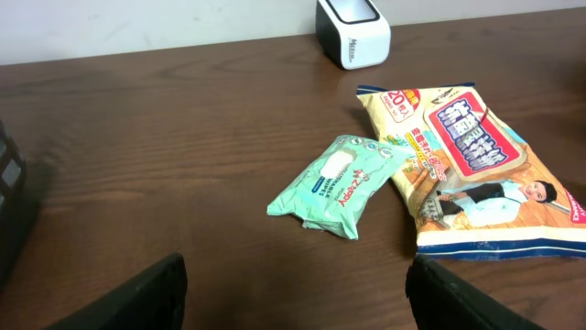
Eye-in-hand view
Input: Lateral shift needed to align the end effector with the bag at [495, 211]? Give it in mm.
Output: Right by 142 millimeters.
Input: gap between jaw tips and the teal packet? Give it in mm.
Output: 154 millimeters.
Input: how far forward along the tool axis is the bag at [495, 211] relative to the finger tips
Give it in mm.
Output: 102 millimeters.
